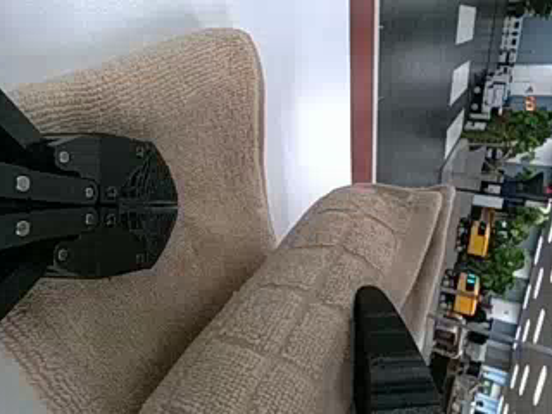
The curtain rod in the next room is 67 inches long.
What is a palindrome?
A palindrome is a word or phrase that reads the same forwards and backwards.
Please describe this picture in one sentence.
Black robot grippers are at a tan towel on a white surface, with a street-like scene of a dark road, plants and yellow objects turned sideways at the right.
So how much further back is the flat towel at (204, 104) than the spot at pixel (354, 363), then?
5.0 centimetres
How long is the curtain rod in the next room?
67 inches
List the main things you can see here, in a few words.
Tan towel, black grippers, white surface, green plants, yellow objects
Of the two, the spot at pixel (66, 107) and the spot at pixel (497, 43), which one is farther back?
the spot at pixel (497, 43)
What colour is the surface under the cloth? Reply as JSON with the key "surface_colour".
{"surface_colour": "white"}
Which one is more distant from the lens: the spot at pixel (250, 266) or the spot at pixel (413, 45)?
the spot at pixel (413, 45)
